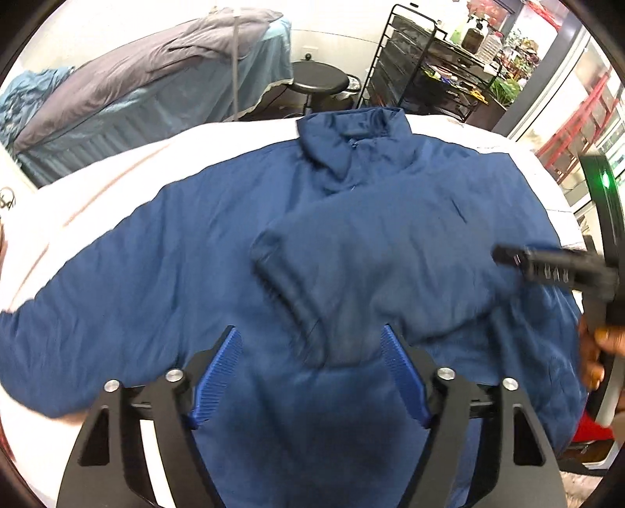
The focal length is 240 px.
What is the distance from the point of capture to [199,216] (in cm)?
24.3

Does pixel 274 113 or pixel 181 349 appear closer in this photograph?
pixel 181 349

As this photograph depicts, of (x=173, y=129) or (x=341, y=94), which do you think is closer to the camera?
(x=173, y=129)

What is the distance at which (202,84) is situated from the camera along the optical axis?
0.56 meters

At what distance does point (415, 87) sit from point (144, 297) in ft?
3.20

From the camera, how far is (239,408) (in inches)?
6.67

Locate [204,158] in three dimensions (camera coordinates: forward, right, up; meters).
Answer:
(0.297, -0.150, 0.150)

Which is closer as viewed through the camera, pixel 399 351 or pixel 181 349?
pixel 399 351

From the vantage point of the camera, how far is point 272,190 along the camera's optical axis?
10.12 inches

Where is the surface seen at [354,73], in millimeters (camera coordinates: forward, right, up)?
(1055, 262, 1098)

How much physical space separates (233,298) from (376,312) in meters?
0.13

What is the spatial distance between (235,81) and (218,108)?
13.9 centimetres

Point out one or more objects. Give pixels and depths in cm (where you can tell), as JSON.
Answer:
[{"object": "black wire rack", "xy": [430, 67]}, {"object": "navy padded jacket", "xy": [352, 242]}, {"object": "pink bed cover", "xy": [117, 172], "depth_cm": 27.7}, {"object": "black stool", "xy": [320, 82], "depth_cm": 79.8}]

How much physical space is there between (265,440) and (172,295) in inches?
6.44

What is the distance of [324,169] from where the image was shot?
10.55 inches

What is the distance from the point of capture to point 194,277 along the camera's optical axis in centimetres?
22.0

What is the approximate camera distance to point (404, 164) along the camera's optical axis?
0.27 m

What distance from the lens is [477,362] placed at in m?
0.18
